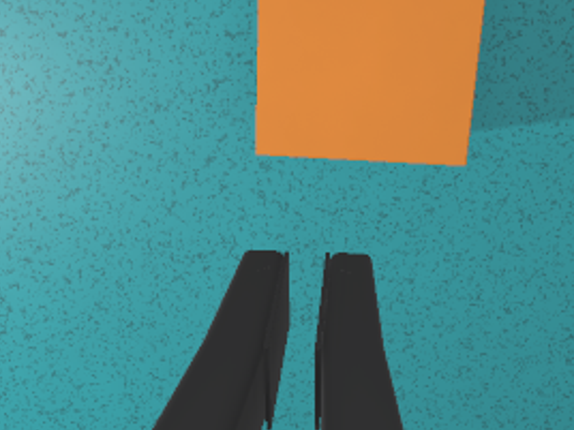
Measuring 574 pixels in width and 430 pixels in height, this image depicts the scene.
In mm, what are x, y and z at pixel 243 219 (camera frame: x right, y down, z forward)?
(-29, 2, 442)

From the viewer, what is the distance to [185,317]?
1.555 feet

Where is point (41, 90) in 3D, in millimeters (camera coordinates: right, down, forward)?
(-155, -81, 421)

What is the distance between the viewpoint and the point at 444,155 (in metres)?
0.340

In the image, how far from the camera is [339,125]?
0.339 m

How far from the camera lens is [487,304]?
0.451 metres

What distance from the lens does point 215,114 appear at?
416 millimetres

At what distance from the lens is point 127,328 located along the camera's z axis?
48.1 centimetres

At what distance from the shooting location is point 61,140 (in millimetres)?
432

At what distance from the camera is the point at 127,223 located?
0.450 m
